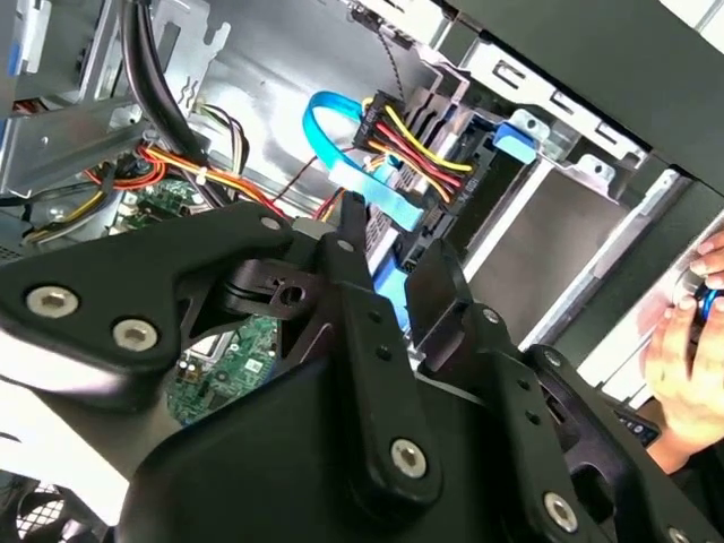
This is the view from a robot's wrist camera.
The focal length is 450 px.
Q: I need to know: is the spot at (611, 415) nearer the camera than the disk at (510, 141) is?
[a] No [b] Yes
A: [b] Yes
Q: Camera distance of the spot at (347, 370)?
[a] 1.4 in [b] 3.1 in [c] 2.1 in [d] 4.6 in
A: [b] 3.1 in
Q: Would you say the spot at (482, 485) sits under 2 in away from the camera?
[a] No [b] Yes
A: [a] No
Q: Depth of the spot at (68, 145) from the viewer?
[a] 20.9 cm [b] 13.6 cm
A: [a] 20.9 cm
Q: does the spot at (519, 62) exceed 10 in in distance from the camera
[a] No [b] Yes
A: [a] No
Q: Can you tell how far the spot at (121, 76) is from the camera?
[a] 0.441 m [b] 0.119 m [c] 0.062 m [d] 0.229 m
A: [d] 0.229 m
